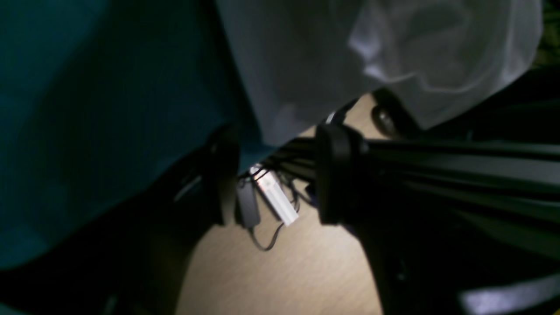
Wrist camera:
What is the true 3D distance from the point at (125, 147) to the point at (27, 149) (mm)?
Answer: 43
Depth estimate for the point at (27, 149), please. In mm, please.
Answer: 119
Which is closest to the camera between the point at (146, 140) and the point at (379, 133)?
Answer: point at (146, 140)
Q: distance between the point at (133, 43) and the point at (379, 133) (mm)?
Answer: 1238
